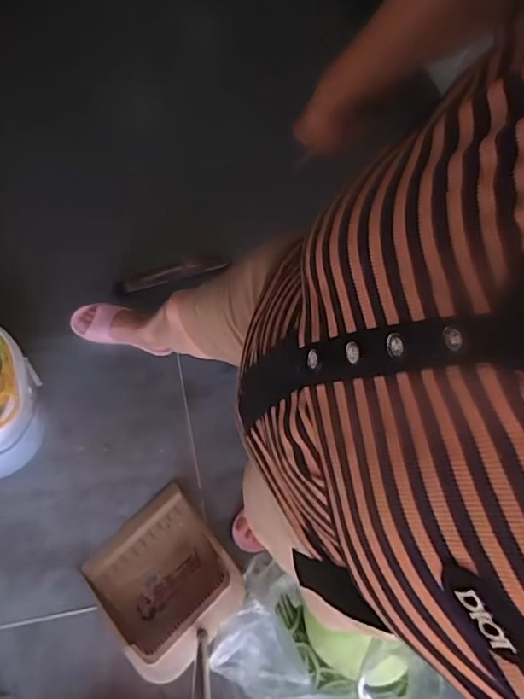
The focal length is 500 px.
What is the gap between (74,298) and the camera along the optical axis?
63.26 inches

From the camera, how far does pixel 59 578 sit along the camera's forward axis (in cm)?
103.9

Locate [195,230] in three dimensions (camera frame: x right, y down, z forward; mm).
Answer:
(-307, -541, 2082)

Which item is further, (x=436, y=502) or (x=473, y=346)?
(x=436, y=502)

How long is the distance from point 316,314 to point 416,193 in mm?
87

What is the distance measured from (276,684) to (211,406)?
518 millimetres

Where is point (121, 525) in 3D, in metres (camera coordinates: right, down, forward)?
(-0.312, 0.352, 1.087)

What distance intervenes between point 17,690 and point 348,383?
104.1 cm

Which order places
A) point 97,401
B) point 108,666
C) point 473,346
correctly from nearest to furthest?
1. point 473,346
2. point 108,666
3. point 97,401

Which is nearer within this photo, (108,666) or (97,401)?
(108,666)

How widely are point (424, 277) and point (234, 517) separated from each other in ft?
3.218

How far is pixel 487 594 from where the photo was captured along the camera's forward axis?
223mm

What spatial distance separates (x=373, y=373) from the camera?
10.01 inches

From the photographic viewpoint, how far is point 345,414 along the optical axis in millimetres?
274

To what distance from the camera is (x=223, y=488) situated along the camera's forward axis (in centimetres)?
112.4

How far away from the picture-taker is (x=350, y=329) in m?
0.268

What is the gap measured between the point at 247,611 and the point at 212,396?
0.484 metres

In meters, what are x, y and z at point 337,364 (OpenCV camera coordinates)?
(0.034, 0.003, 0.272)

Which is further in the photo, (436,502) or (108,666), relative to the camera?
(108,666)

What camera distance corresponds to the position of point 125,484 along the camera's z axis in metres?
1.119

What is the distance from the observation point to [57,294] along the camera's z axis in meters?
1.558

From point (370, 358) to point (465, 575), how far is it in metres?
0.091

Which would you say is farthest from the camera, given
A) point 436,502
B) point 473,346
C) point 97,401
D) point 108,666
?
point 97,401
